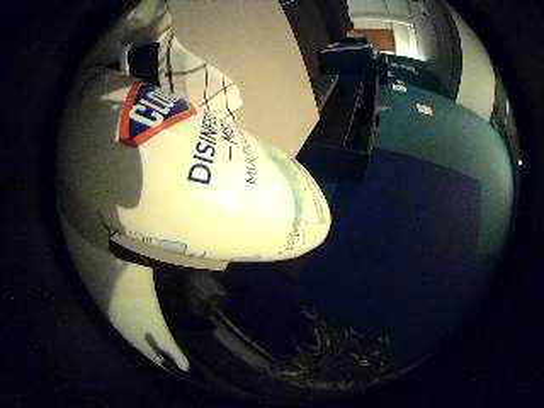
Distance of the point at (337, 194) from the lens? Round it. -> About 1.38 m from the camera.
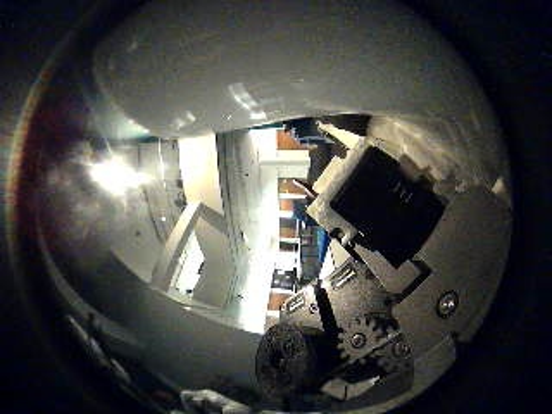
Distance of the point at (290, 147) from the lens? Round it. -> About 5.54 m from the camera.
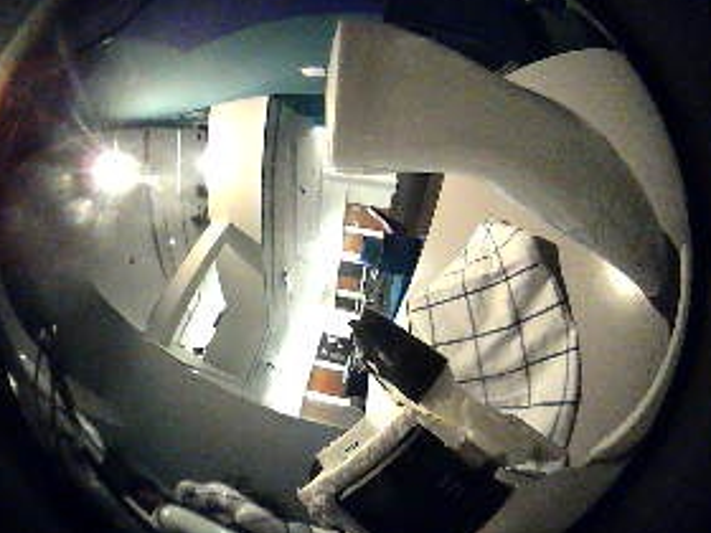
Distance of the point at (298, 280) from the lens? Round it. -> About 5.49 m from the camera.
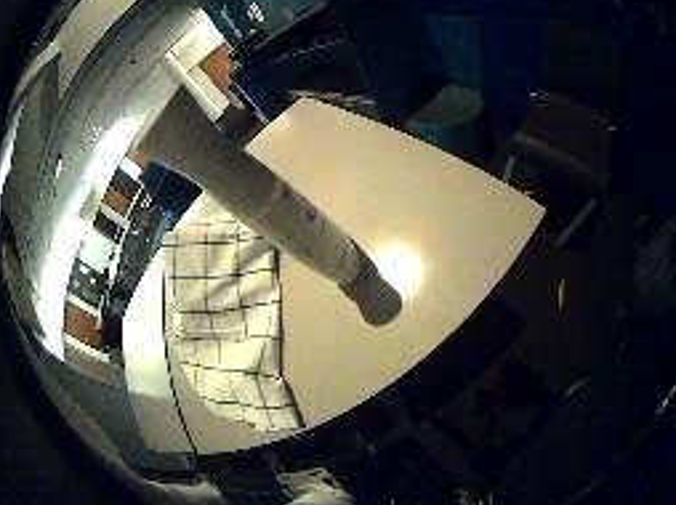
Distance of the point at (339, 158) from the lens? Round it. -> About 0.38 m from the camera.
